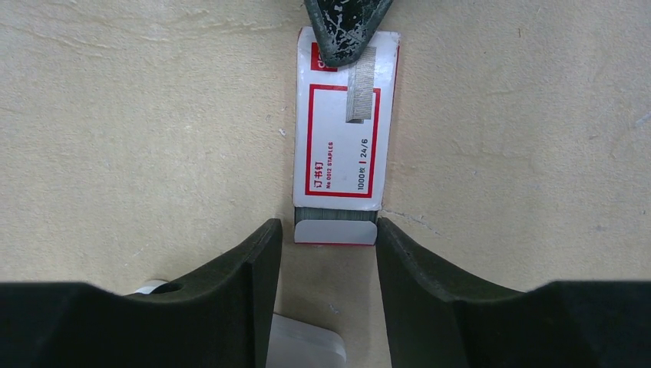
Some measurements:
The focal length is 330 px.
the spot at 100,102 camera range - 0.136 meters.
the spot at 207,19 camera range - 0.130 meters.
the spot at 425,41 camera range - 0.135 meters.
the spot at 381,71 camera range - 0.121 meters.
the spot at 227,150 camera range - 0.144 meters.
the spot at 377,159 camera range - 0.129 meters.
